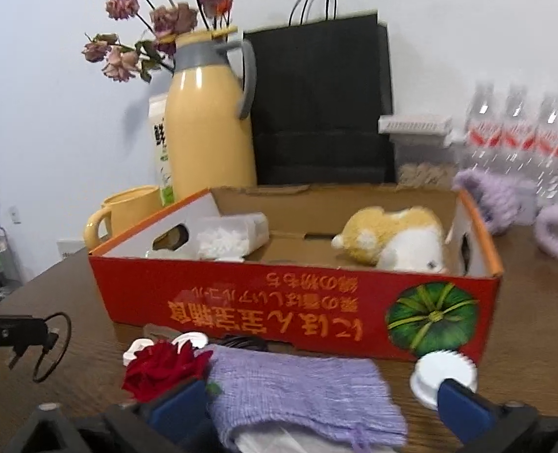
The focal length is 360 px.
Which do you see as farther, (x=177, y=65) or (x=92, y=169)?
(x=92, y=169)

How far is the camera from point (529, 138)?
1.621ft

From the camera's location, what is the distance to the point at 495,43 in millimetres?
509

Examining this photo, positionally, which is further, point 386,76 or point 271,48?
point 271,48

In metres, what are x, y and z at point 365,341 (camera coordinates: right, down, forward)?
(0.057, 0.075, 0.227)

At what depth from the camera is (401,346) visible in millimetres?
219

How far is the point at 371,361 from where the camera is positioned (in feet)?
0.679

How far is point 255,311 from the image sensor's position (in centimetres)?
24.9

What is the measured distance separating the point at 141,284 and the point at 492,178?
1.419 feet

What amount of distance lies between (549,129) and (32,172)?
1594mm

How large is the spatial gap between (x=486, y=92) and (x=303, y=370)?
0.572 m

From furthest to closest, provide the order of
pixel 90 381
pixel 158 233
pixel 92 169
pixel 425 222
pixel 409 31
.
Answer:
1. pixel 92 169
2. pixel 409 31
3. pixel 158 233
4. pixel 425 222
5. pixel 90 381

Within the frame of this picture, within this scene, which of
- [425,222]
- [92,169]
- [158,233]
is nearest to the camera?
[425,222]

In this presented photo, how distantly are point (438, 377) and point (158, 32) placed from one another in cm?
63.7

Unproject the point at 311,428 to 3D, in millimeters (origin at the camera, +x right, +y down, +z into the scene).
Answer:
(12, 81, 131)

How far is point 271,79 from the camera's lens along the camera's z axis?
61.5 cm

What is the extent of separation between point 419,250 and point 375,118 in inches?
12.52

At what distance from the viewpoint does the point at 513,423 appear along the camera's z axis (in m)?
0.063

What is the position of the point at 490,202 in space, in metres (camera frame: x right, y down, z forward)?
(0.267, -0.041, 0.411)

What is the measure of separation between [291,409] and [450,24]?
669 mm

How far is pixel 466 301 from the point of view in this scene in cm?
19.2

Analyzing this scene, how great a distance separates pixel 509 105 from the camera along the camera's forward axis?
51.8 centimetres

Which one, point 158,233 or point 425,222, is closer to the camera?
point 425,222
